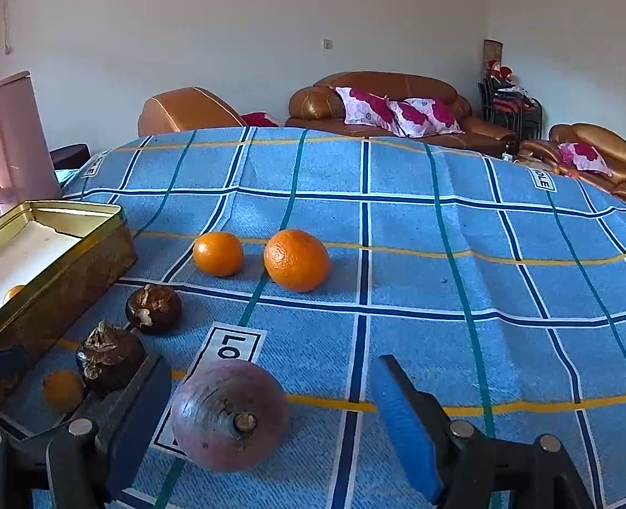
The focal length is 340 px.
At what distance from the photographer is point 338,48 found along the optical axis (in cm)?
254.3

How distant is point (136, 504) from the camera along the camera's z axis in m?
0.104

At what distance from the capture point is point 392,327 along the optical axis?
0.212 m

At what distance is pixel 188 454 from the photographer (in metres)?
0.111

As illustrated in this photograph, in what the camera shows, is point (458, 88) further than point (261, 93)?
Yes

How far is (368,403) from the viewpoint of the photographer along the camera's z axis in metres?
0.163

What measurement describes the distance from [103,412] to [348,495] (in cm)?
10.9

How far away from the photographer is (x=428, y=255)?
0.927 feet

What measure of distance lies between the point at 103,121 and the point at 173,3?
1.022 m

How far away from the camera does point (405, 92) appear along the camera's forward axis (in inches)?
106.26

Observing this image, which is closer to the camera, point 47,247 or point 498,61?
point 47,247

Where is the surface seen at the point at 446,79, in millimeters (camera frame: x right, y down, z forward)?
(1566, -1977, 3218)

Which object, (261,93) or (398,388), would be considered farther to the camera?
(261,93)

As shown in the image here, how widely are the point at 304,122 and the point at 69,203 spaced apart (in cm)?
232.2

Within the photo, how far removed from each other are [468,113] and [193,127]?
3.037 metres

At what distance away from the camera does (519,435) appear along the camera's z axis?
0.449 ft

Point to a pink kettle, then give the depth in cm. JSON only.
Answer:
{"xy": [7, 141], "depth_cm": 28.4}

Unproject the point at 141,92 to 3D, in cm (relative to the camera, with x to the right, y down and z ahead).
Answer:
(-119.2, -119.2, 197.4)
